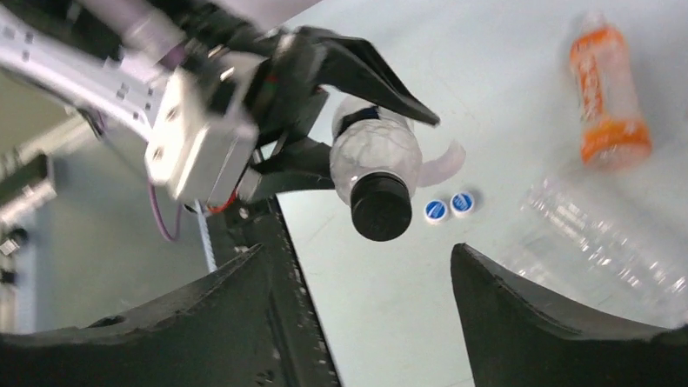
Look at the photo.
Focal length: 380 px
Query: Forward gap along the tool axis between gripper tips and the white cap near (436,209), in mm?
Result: Around 221 millimetres forward.
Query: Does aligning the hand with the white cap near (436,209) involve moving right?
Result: yes
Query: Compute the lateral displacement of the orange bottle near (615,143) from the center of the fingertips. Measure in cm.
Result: Should be 28 centimetres to the right.
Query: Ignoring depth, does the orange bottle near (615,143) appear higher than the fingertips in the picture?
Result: Yes.
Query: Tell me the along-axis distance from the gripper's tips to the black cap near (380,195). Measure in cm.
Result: 3 centimetres in the pointing direction.
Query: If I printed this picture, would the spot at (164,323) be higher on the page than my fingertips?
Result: No.
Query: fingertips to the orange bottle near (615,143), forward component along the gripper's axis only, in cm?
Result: Approximately 23 centimetres.
